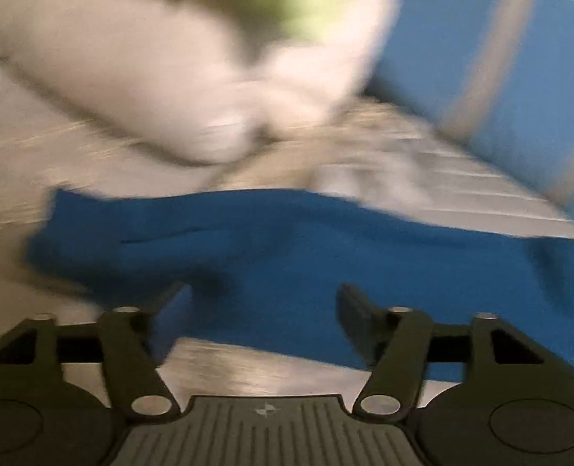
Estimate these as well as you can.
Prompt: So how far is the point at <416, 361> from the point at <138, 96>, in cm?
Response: 26.5 cm

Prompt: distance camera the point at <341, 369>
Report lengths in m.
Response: 0.241 m

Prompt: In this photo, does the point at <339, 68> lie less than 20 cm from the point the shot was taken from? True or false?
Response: False

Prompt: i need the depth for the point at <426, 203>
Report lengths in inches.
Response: 16.5 in

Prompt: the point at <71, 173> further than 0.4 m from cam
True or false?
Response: False

